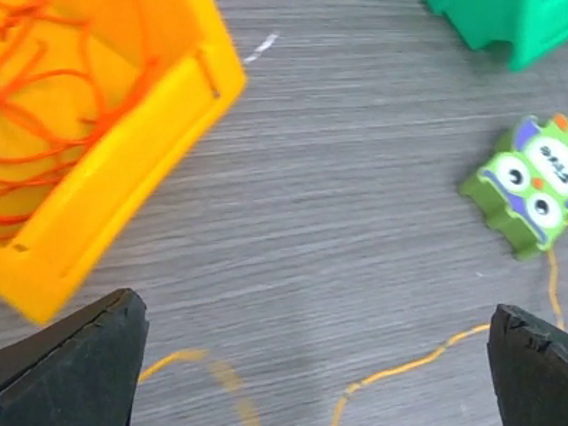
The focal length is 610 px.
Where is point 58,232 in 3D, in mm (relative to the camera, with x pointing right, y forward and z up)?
(-70, 197, -6)

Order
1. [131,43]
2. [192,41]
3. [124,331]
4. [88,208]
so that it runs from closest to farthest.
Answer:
[124,331] → [88,208] → [192,41] → [131,43]

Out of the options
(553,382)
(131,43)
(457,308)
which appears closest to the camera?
(553,382)

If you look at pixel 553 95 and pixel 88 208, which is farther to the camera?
pixel 553 95

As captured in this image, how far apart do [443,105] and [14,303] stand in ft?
0.714

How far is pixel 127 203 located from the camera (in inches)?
8.48

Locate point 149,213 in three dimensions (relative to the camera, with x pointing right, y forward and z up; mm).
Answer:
(-53, 249, -1)

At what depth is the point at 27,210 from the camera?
234mm

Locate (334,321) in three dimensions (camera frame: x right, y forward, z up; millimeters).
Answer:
(21, 255, -46)

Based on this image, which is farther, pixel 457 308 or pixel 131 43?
pixel 457 308

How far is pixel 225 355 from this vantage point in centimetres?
23.8

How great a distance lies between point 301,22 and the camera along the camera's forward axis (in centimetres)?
30.2

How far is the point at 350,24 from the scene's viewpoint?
310 millimetres

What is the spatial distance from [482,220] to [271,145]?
0.108 metres

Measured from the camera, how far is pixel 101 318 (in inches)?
4.91

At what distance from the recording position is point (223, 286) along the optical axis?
0.810 feet

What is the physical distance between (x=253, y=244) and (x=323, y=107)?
0.077 metres

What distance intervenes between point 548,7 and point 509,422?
231 millimetres

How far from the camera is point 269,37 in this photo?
0.293 meters

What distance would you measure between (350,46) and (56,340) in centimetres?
23.2

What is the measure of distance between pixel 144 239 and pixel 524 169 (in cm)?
17.7

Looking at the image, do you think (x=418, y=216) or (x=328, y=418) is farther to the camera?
(x=418, y=216)

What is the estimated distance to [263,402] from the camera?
0.236 metres
